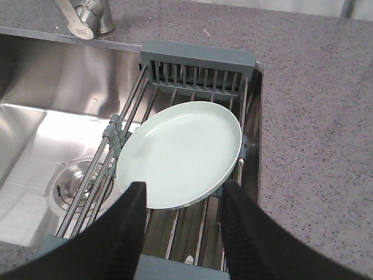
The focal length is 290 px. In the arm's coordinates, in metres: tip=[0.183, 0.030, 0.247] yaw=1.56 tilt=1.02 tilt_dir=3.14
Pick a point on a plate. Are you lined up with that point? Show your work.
Plate: pixel (181, 154)
Spot straight below the gripper: (184, 276)
Gap right in the image ≈ -0.005 m
Gap up in the image ≈ 0.155 m
Image right, in the arm's axes = (cos(yaw), sin(yaw)) = (cos(1.56), sin(1.56)) = (0.011, 1.000)
Image up, in the arm's axes = (-sin(yaw), cos(yaw)) = (-1.000, 0.011)
Move = gap right * image right + gap up * image up = -0.005 * (0.011, 1.000) + 0.155 * (-1.000, 0.011) = (-0.155, -0.003) m
New position = tip + move = (0.183, 0.030) + (-0.155, -0.003) = (0.028, 0.027) m
Length of the move = sqrt((-0.155)^2 + (-0.003)^2) = 0.155 m
Lined up (within 0.02 m)? 0.155 >= 0.02, so no
